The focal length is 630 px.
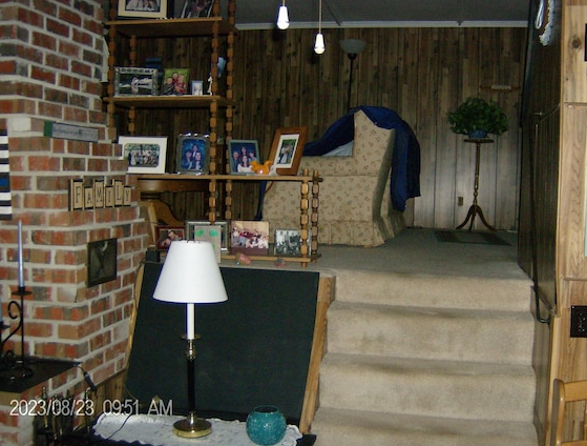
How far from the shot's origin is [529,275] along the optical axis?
3.45 m

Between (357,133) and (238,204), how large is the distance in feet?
10.7

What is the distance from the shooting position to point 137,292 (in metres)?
3.33

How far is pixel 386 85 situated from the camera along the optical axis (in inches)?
289

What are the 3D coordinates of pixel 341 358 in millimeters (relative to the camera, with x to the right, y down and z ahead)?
(243, 679, 3186)

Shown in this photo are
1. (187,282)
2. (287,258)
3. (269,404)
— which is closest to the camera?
(187,282)

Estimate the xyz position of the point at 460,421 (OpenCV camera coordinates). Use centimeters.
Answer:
(77, 91, 292)

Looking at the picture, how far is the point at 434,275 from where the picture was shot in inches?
137

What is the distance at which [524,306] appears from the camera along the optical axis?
329 centimetres

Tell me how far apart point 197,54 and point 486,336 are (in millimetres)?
5758

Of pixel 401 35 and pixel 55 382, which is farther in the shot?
pixel 401 35

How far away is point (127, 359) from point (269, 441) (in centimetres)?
110

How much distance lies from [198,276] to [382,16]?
5.33 m

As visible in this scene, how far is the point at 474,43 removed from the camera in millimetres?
7137

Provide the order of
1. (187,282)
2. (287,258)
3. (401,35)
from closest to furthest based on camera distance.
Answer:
(187,282) → (287,258) → (401,35)

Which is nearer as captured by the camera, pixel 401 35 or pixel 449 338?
pixel 449 338

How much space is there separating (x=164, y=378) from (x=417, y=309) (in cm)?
134

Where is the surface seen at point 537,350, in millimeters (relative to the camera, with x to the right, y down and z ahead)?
(1144, 599, 2954)

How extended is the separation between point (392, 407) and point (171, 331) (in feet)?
3.83

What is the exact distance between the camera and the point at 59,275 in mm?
2763

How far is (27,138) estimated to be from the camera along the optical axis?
2634mm

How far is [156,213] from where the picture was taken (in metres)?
4.84

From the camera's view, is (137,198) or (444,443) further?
(137,198)
